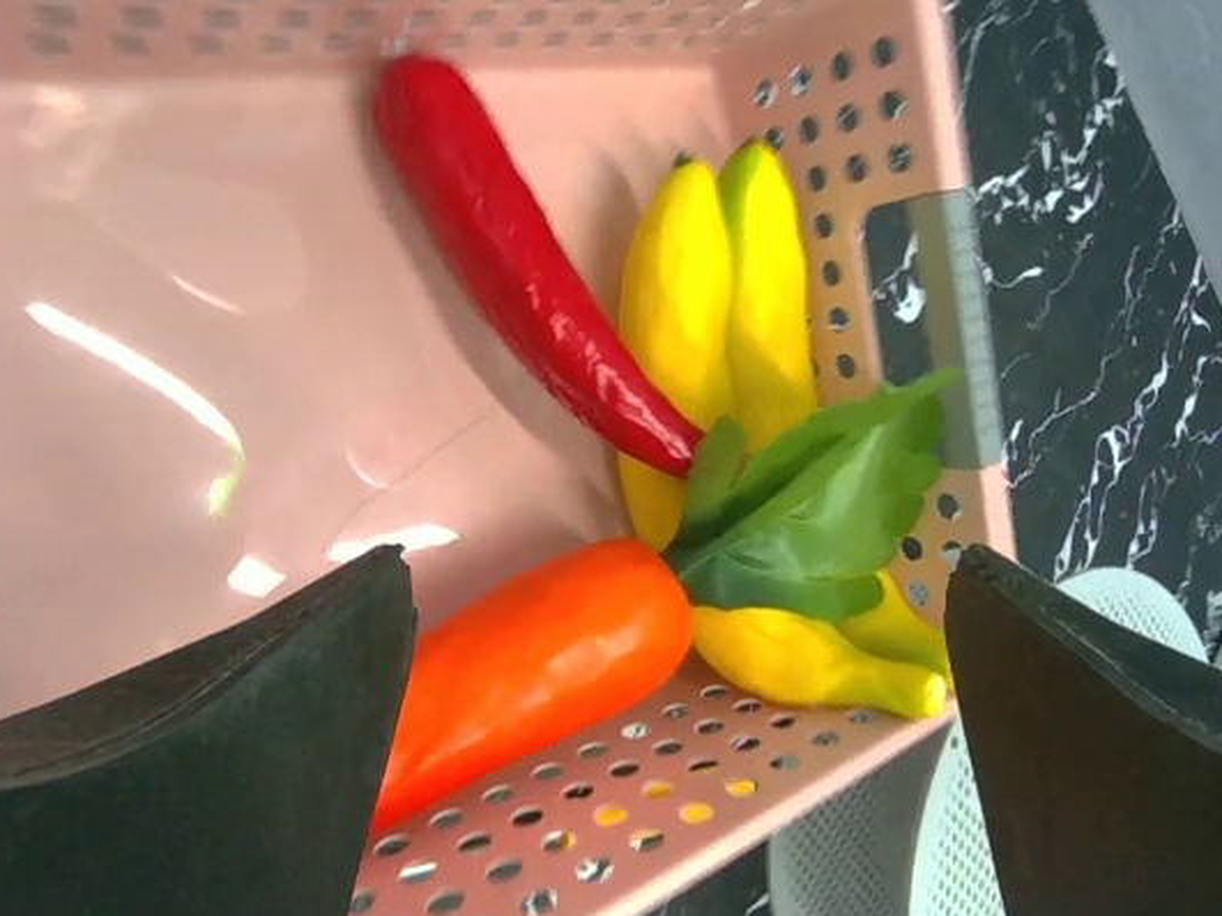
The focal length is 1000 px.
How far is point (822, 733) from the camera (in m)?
0.269
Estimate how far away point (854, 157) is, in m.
0.295
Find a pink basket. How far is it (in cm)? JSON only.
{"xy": [60, 332], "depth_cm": 21.7}
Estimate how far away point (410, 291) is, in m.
0.265
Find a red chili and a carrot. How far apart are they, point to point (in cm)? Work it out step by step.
Red chili: pixel (521, 263), depth ≈ 24.6 cm
Carrot: pixel (530, 657), depth ≈ 24.2 cm
Difference across the image ≈ 9.6 cm
Depth difference = 24.6 - 24.2 = 0.4 cm
Total distance = √(difference across the image² + depth difference²) = √(9.6² + 0.4²) = 9.6 cm
